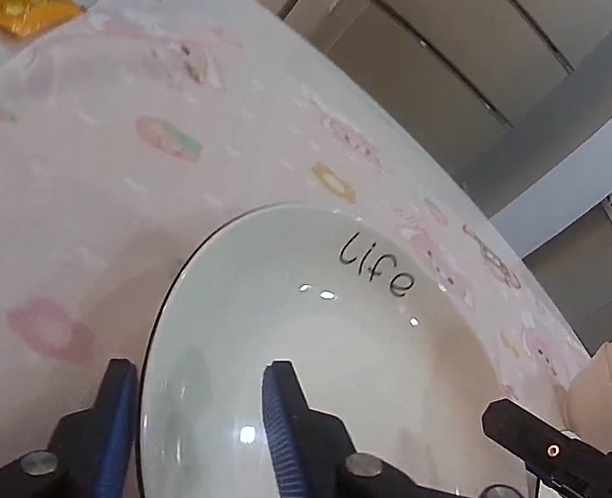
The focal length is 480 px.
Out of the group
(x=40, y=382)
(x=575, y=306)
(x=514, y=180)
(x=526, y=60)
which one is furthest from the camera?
(x=575, y=306)

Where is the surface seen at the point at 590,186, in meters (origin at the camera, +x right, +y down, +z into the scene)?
(0.958, -0.199, 1.376)

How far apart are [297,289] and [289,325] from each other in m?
0.01

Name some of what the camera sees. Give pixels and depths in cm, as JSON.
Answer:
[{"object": "white deep plate", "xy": [323, 353], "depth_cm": 18.8}]

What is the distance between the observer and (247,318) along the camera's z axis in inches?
6.21

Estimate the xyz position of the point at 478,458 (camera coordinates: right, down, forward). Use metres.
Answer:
(0.092, 0.103, 0.216)

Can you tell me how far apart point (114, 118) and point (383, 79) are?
108.6cm

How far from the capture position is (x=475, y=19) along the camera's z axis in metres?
1.03

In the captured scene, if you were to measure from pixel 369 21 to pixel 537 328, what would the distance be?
896 millimetres

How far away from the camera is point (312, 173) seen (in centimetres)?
27.7

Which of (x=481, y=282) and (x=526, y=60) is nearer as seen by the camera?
(x=481, y=282)

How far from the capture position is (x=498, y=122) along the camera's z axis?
3.956 feet

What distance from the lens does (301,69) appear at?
14.52 inches

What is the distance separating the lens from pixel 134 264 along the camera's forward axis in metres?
0.16

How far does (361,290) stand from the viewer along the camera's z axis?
209 mm

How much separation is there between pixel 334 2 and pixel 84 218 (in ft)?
4.56

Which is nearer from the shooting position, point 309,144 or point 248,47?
point 309,144

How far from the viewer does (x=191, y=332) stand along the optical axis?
0.424ft
